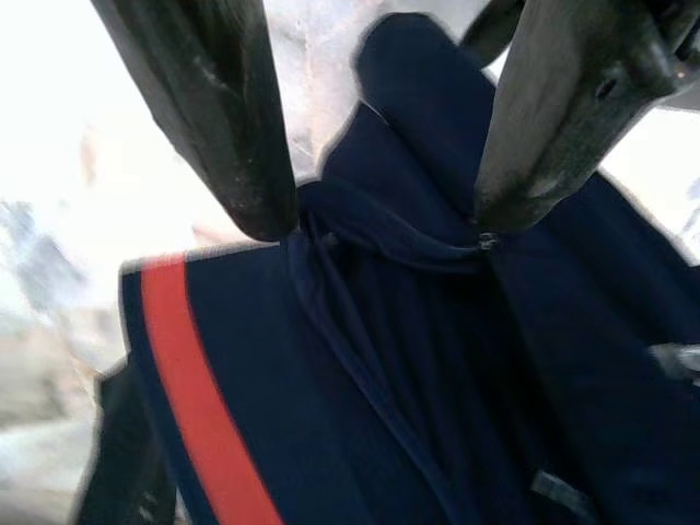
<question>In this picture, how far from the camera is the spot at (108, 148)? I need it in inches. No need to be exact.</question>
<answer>about 29 inches</answer>
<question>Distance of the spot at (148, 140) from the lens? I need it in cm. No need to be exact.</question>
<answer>about 74 centimeters</answer>
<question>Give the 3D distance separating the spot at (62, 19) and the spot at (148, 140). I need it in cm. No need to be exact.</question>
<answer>about 20 centimeters</answer>
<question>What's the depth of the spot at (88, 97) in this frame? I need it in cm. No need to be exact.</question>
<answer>about 69 centimeters</answer>
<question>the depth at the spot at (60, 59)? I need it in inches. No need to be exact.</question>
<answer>about 26 inches</answer>
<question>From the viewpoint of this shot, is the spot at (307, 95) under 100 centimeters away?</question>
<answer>yep</answer>
